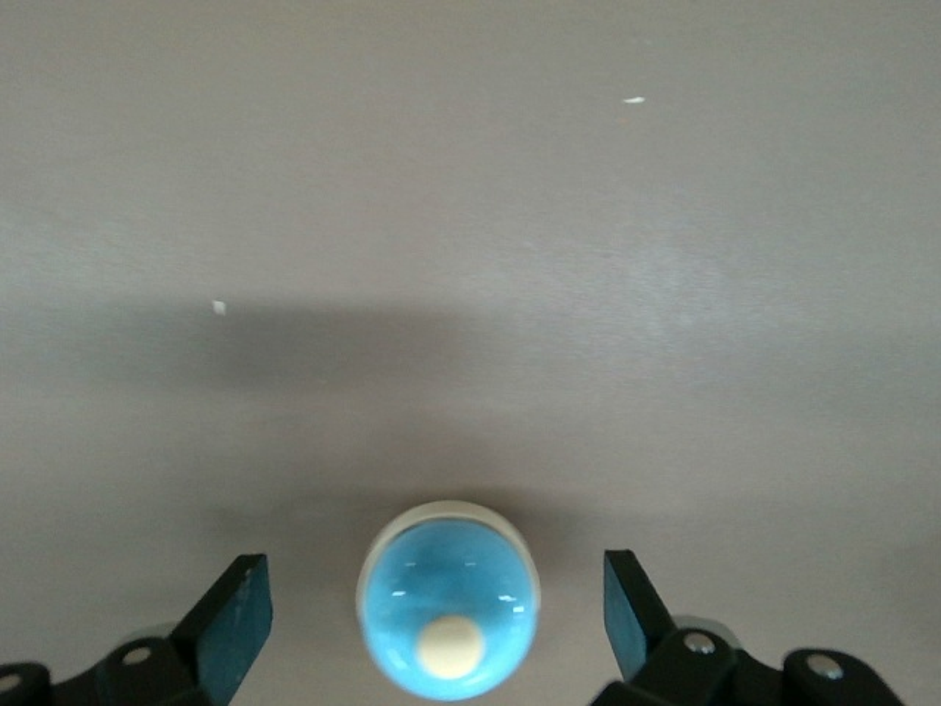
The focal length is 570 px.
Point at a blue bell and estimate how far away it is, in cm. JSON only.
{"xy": [450, 622], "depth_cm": 17.2}
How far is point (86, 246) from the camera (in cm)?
20.4
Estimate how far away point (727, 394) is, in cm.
20.9
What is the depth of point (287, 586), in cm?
21.2
